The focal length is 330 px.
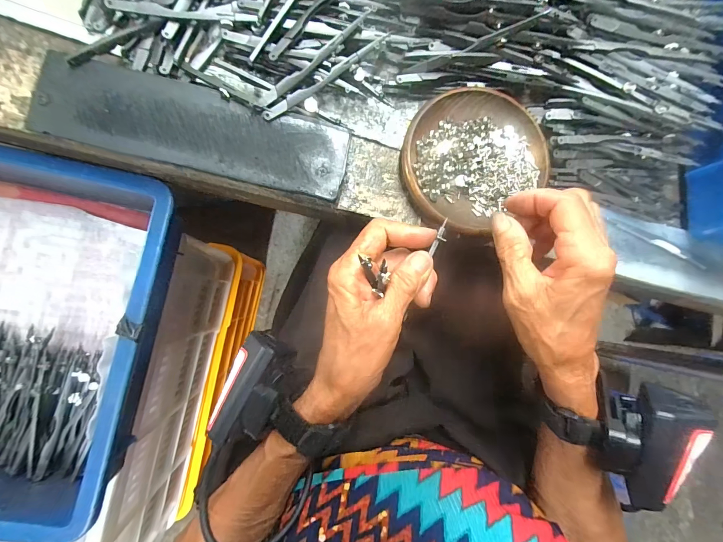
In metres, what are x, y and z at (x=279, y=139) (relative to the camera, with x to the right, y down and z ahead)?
(-0.060, -0.097, 0.245)

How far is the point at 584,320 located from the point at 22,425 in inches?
17.55

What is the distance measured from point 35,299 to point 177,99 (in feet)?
0.820

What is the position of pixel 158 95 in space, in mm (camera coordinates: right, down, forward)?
(-144, -125, 237)

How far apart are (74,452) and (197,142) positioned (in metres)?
0.294

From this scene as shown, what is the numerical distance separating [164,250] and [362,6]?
25.1cm

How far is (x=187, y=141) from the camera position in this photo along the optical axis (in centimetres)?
23.4

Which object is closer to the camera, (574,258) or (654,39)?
(574,258)

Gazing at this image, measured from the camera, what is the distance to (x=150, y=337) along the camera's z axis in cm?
30.4

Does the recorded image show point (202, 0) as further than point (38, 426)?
No

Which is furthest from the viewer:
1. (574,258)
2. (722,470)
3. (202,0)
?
(722,470)

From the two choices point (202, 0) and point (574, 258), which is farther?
point (202, 0)

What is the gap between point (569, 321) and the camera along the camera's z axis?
0.193 meters

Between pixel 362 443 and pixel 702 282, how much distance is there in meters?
0.328

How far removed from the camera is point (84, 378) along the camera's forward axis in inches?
11.52

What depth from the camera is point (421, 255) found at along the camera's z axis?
21.2 cm

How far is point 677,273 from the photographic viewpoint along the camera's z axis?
0.944ft

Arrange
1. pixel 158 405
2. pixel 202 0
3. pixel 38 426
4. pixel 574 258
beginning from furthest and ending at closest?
pixel 158 405 > pixel 38 426 > pixel 202 0 > pixel 574 258

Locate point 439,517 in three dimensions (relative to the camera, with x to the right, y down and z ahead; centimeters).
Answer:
(5.4, 17.0, 22.9)

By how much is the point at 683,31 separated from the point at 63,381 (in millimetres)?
562

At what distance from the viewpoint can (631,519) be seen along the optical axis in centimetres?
94.1

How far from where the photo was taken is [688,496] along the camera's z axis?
3.200 ft

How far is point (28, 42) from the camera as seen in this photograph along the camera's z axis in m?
0.235
